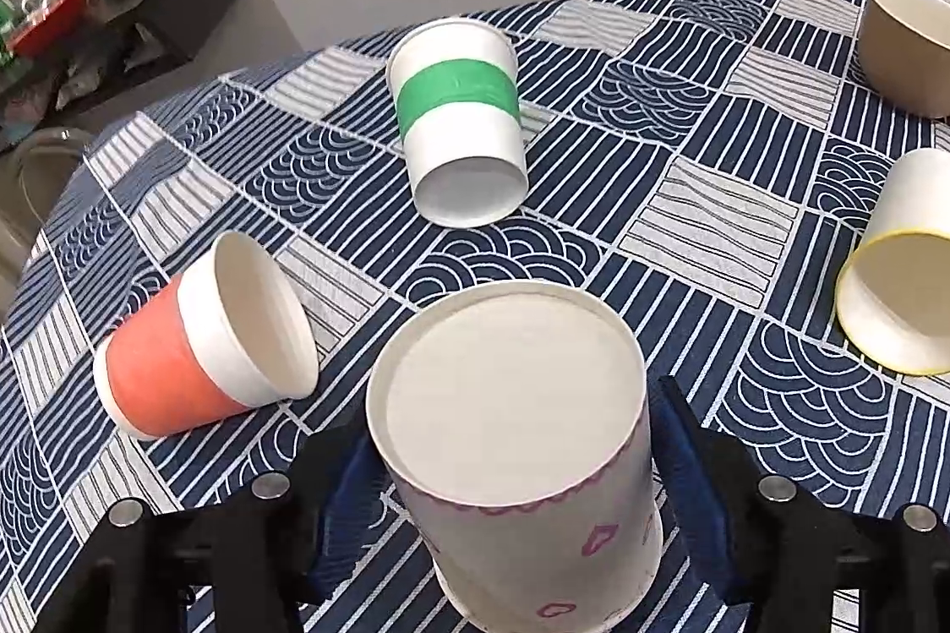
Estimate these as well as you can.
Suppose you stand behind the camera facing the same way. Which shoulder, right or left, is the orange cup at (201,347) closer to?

left

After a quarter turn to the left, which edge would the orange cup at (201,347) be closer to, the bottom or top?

bottom

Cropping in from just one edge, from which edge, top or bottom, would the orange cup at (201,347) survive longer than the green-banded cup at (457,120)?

top

